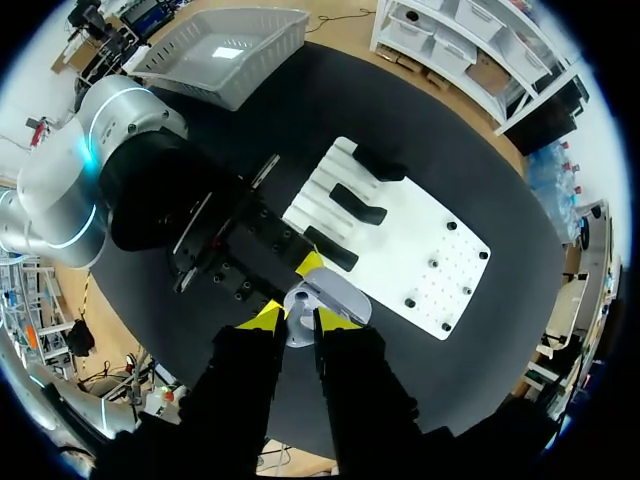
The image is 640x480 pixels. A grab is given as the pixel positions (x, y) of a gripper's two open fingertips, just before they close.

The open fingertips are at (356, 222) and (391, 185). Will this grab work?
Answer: No

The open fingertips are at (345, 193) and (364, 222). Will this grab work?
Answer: No

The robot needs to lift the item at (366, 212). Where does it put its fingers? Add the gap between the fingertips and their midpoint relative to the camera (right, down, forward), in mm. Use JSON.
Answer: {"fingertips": [[345, 222], [363, 193]], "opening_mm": 42, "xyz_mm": [57, -31, 247]}

